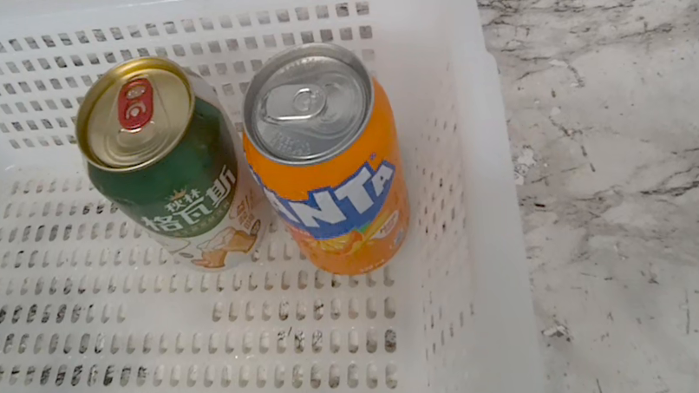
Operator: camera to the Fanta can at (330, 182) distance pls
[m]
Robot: 0.225
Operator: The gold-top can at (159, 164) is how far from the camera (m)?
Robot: 0.235
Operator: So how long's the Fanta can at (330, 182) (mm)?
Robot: 108
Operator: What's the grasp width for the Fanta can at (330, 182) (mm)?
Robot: 58
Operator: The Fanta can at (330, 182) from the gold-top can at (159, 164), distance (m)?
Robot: 0.070
